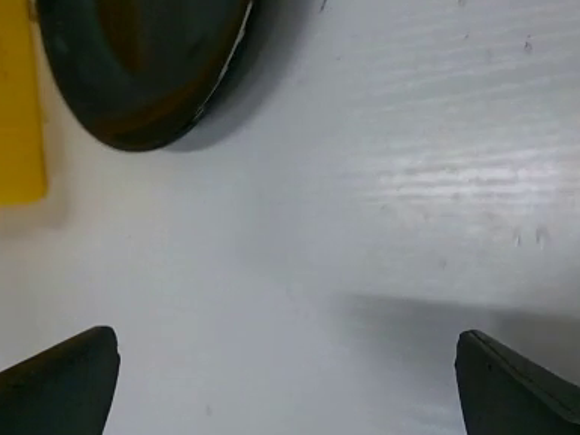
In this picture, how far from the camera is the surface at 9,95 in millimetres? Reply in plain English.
The surface at 9,95 sits about 306 millimeters away.
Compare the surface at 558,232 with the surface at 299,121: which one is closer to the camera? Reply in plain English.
It's the surface at 558,232.
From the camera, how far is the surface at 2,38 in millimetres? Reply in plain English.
It's 304 millimeters away.
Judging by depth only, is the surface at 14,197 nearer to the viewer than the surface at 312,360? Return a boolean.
false
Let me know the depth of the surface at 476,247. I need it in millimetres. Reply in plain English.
Looks like 154 millimeters.
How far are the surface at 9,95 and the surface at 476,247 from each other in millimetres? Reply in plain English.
Close to 252 millimeters.
